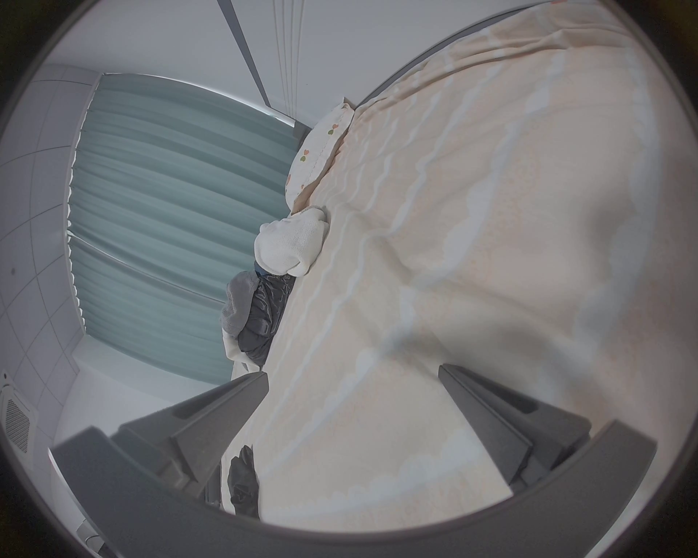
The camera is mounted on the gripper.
Comparing the spot at <227, 174> and the spot at <415, 177>, the smaller distance from the camera belongs to the spot at <415, 177>.
From the viewpoint of this photo, the spot at <395, 131> is 22.6 cm away.
The z-distance from the camera to the spot at <316, 372> is 18.9 cm.
The estimated depth of the spot at <313, 124> from the camera is 83.8 cm.
